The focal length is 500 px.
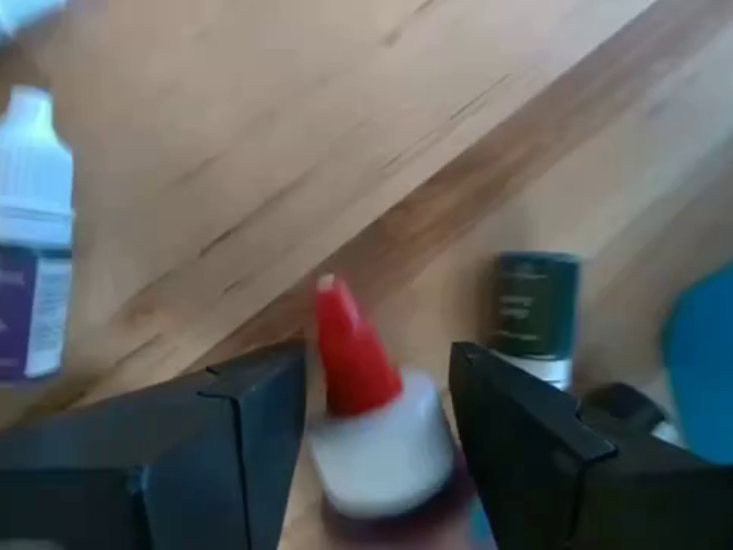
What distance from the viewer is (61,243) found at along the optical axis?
8.5 centimetres

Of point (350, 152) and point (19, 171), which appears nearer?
point (19, 171)

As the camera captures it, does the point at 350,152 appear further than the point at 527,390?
Yes

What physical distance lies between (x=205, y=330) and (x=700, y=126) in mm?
151

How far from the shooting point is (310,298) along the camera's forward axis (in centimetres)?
11.3

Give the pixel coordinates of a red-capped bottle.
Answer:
[359, 399]

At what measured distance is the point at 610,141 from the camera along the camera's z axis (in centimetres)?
13.9

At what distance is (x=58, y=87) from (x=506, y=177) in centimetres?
10.2

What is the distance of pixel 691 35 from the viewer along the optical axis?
14.6 centimetres

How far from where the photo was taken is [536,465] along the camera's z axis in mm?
71

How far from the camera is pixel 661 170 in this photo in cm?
14.7

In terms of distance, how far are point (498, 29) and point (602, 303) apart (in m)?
0.079

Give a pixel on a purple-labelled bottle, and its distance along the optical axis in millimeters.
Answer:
(5, 243), 77 millimeters

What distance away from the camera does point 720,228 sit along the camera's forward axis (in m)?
0.157

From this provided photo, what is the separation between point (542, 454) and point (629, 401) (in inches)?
3.35

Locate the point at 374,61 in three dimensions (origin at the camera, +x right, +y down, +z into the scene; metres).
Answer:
(0.002, -0.049, 0.113)

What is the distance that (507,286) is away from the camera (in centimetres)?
12.3

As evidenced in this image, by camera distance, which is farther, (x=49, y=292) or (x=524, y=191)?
(x=524, y=191)

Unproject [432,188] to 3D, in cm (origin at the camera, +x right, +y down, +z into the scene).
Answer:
(1.6, -2.1, 12.1)
